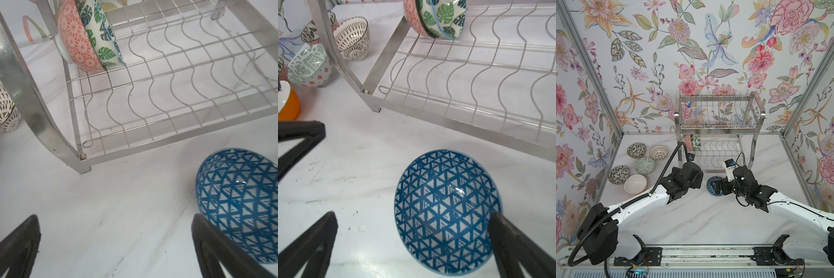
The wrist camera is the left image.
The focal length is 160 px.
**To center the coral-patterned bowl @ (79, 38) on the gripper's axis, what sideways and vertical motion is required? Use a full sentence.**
The horizontal and vertical correction to target the coral-patterned bowl @ (79, 38) is 5.1 cm left and 10.3 cm up.

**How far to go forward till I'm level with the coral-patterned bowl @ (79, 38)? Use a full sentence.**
For the fingertips to be even with the coral-patterned bowl @ (79, 38), the arm must advance 20.2 cm.

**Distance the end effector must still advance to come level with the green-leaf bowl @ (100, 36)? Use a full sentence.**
For the fingertips to be even with the green-leaf bowl @ (100, 36), the arm must advance 20.6 cm.

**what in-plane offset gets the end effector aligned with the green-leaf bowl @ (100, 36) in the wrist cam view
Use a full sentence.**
The lateral and vertical move bringing the gripper in line with the green-leaf bowl @ (100, 36) is 2.0 cm left and 10.6 cm up.

